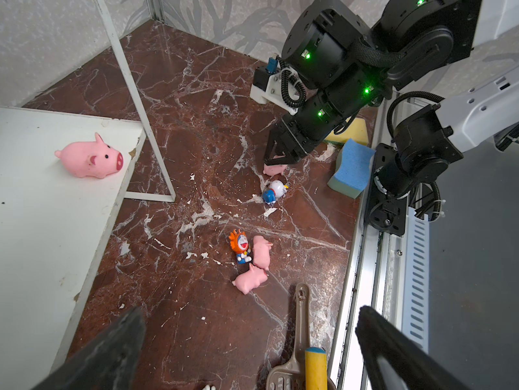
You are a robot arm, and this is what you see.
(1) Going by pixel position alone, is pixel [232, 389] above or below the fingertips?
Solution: below
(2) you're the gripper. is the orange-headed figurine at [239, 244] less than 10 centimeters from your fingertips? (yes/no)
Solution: no
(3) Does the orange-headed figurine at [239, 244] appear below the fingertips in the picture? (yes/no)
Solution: no
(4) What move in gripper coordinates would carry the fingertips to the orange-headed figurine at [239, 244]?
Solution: left 1.3 centimeters, down 12.9 centimeters, forward 20.8 centimeters
